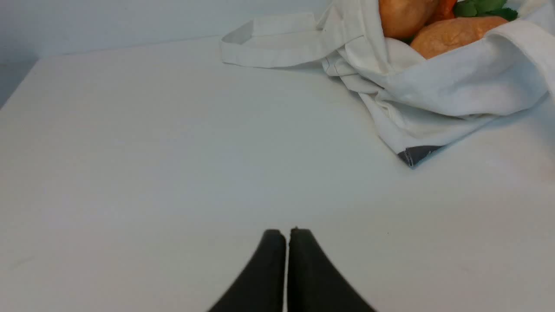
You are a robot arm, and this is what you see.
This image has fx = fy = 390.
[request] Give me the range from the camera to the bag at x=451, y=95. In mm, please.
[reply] 319 millimetres
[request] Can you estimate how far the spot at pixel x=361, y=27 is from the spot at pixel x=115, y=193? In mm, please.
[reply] 252 millimetres
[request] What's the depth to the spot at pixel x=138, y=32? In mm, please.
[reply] 522 millimetres
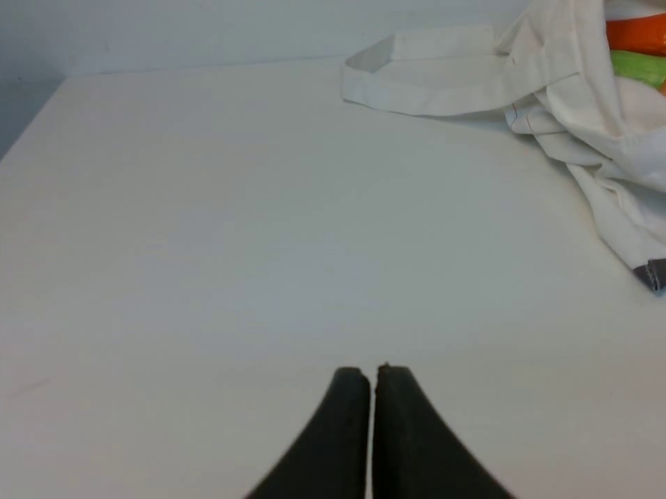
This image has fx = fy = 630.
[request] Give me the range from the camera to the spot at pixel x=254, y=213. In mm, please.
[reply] 385 millimetres
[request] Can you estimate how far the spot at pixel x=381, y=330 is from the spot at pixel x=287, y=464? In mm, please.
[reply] 223 millimetres
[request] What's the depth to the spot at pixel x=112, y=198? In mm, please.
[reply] 411 millimetres
